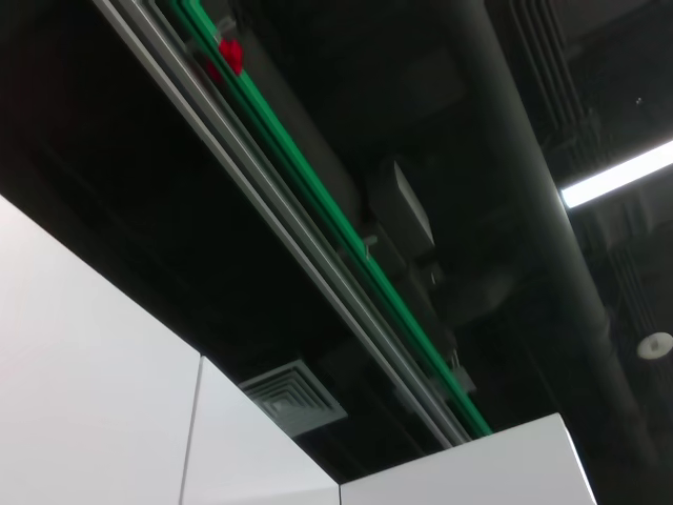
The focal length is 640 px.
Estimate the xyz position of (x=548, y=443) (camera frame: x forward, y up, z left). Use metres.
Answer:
(1.011, -0.295, -0.342)

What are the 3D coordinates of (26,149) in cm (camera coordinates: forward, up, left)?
(226.4, 37.0, 105.9)

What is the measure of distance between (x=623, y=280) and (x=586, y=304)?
29.9 cm

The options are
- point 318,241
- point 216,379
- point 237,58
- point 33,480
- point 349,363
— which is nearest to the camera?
point 33,480

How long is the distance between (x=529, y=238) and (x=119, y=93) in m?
1.890

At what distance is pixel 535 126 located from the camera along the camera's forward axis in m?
2.665

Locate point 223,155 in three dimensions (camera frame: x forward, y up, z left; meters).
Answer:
(2.118, 0.332, 0.350)

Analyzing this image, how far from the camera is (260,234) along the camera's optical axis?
255.3 cm

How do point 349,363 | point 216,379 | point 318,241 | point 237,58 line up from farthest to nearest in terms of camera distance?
1. point 349,363
2. point 318,241
3. point 237,58
4. point 216,379

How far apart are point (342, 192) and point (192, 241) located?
631 mm

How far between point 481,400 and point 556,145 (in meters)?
1.649

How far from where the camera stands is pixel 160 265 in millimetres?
2618

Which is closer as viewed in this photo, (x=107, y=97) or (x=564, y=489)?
(x=564, y=489)

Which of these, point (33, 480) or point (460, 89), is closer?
point (33, 480)

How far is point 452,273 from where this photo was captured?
309.9 cm

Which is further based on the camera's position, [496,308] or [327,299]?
[496,308]

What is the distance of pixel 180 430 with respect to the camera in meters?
0.796

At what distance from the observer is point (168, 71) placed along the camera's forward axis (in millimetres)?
1963

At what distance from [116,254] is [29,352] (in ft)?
6.570

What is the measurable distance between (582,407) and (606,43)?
7.402 ft

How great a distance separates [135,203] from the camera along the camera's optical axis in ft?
7.974

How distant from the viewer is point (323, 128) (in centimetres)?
255.6

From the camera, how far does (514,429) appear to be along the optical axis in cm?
105.7
